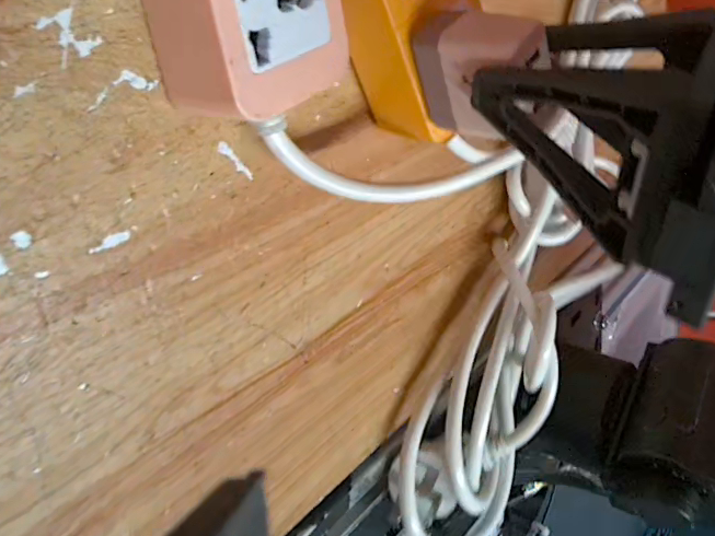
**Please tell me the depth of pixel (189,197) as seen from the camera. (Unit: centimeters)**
27 centimeters.

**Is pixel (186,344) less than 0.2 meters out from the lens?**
No.

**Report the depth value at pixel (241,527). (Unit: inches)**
4 inches.

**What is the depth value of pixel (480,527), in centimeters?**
43 centimeters.

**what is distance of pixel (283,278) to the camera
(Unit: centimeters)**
31 centimeters.

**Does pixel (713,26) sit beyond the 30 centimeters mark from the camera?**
No.

